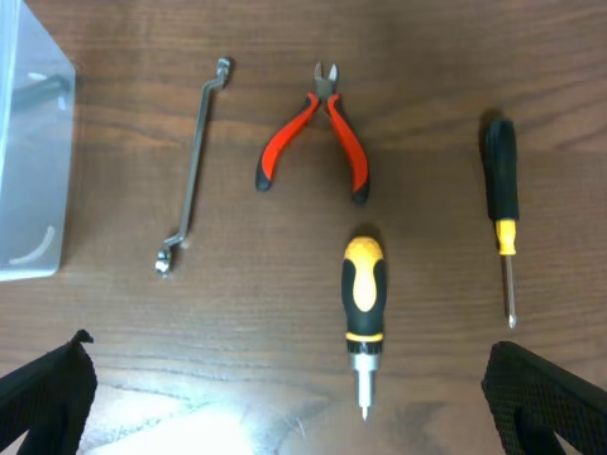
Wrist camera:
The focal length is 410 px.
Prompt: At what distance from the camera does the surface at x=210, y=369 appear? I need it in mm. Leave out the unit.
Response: 280

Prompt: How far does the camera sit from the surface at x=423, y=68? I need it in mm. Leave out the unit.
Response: 320

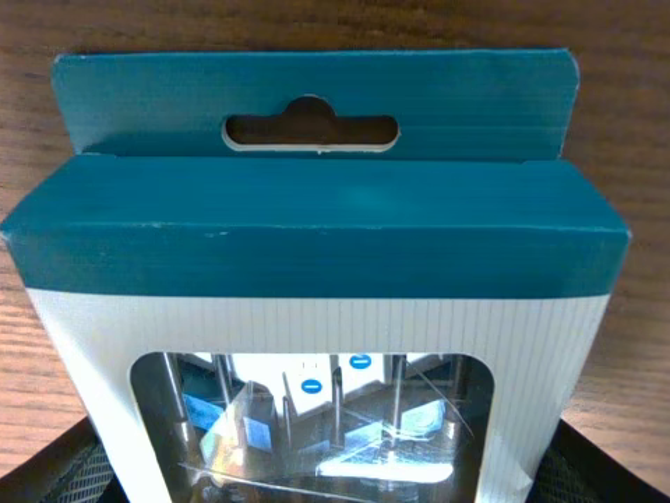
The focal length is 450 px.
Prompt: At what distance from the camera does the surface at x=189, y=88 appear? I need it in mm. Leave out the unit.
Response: 61

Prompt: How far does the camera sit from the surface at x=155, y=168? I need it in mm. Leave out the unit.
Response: 60

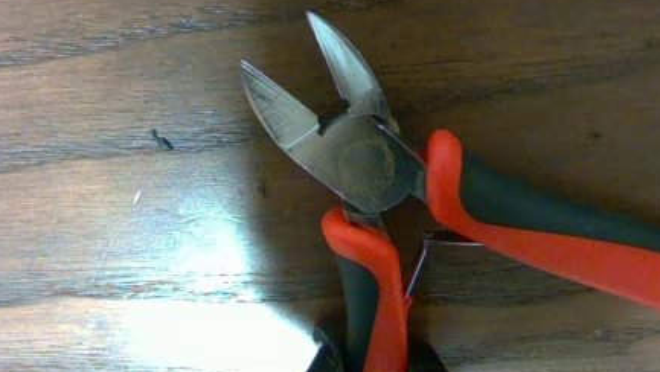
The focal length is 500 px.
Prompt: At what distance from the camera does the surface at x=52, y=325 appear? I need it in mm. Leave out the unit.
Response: 100

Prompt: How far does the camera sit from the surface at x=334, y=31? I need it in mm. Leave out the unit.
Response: 76

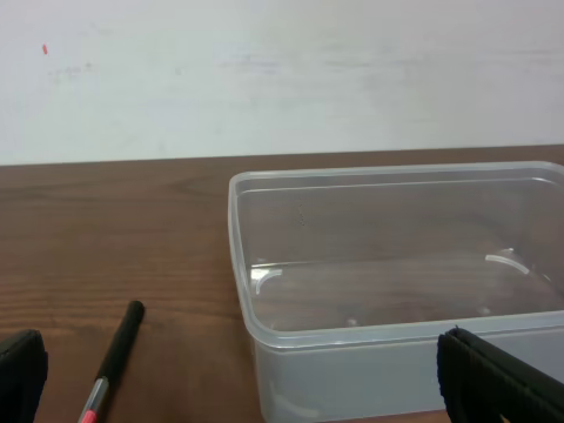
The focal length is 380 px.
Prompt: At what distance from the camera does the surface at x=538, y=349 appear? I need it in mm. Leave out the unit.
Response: 232

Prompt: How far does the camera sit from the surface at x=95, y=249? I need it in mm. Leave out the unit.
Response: 395

